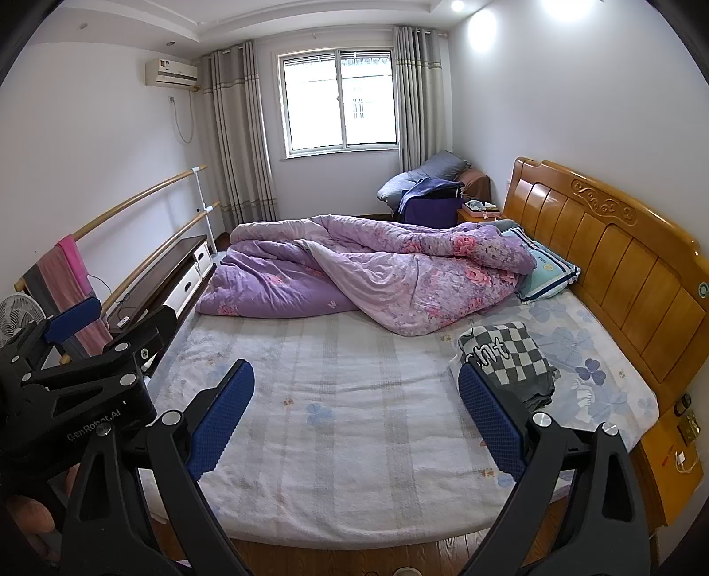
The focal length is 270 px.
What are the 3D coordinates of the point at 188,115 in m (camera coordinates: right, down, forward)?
(-2.000, -2.069, 2.334)

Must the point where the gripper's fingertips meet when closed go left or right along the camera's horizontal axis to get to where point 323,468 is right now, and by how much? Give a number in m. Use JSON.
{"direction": "left", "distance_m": 0.086}

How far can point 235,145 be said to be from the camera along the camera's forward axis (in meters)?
2.78

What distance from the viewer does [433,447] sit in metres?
0.65

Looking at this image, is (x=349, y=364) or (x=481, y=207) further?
(x=481, y=207)

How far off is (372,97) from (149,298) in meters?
3.18

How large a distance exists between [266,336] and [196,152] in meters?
2.92

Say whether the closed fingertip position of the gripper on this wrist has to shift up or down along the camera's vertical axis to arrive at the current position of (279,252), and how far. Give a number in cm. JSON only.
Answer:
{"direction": "up", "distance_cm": 23.2}

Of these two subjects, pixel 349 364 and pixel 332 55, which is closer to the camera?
pixel 349 364

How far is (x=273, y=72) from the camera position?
242.4cm

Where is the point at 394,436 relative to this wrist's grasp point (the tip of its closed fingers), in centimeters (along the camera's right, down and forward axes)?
(11.1, 38.8, 56.8)

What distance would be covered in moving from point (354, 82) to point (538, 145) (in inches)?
92.77

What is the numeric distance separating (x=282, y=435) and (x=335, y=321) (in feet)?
1.78

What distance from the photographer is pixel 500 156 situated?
1971 millimetres

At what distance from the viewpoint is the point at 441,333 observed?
103.2 cm

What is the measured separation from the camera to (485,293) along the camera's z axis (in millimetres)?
1050

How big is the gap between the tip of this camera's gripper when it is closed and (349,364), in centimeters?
84.1

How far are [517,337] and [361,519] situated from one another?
2.363ft

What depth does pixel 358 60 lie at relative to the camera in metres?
2.49

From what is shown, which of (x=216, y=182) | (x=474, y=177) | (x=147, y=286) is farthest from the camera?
(x=216, y=182)

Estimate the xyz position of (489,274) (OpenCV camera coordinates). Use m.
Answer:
(0.585, -0.060, 1.090)

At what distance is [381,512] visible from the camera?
506mm

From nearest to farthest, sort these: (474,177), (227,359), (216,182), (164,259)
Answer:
(227,359) < (164,259) < (474,177) < (216,182)

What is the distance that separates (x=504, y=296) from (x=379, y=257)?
60.5cm

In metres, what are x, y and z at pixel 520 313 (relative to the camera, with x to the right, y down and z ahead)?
(0.748, 0.116, 1.073)

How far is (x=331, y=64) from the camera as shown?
2512 millimetres

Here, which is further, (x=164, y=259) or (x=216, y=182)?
(x=216, y=182)
